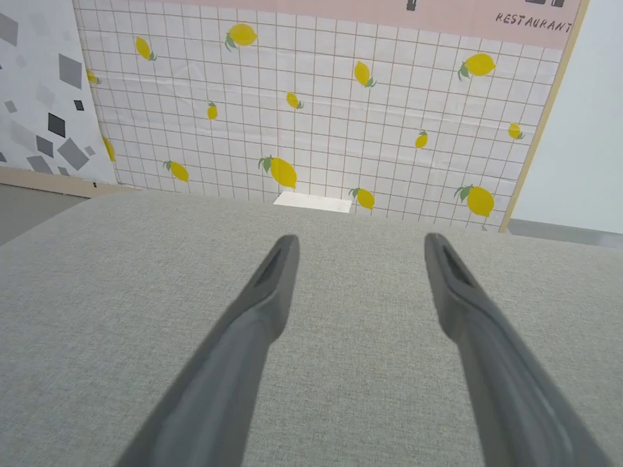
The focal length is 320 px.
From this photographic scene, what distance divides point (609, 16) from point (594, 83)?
6.23 inches

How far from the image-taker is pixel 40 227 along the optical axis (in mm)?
386

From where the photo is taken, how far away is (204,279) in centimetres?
29.9

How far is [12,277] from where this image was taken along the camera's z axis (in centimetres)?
30.8

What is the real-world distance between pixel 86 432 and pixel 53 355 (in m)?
0.072

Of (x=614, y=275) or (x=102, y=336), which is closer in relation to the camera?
(x=102, y=336)

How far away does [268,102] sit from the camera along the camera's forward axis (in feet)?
2.633

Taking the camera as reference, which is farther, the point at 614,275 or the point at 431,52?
the point at 431,52

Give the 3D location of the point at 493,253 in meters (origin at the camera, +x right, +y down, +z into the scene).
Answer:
(0.209, 0.024, 0.348)

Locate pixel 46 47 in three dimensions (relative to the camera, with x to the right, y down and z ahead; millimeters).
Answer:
(-676, -475, 852)

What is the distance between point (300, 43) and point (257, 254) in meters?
0.595

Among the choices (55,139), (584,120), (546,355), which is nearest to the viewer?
(546,355)

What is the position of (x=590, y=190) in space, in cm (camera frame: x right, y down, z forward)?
(85.0, -13.1, 87.1)

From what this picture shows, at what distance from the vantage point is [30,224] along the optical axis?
962 mm

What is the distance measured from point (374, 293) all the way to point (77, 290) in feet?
0.829

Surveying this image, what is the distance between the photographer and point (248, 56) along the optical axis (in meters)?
0.758

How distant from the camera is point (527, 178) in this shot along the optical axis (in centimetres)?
89.5

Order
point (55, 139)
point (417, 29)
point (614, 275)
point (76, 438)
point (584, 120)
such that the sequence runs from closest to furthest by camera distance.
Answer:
point (76, 438) → point (614, 275) → point (417, 29) → point (584, 120) → point (55, 139)

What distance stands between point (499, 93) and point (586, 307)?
0.575 meters

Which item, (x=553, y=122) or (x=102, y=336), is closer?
(x=102, y=336)

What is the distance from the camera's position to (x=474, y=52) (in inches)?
25.32

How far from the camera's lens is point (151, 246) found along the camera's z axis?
34.3cm

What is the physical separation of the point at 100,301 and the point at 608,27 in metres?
1.135
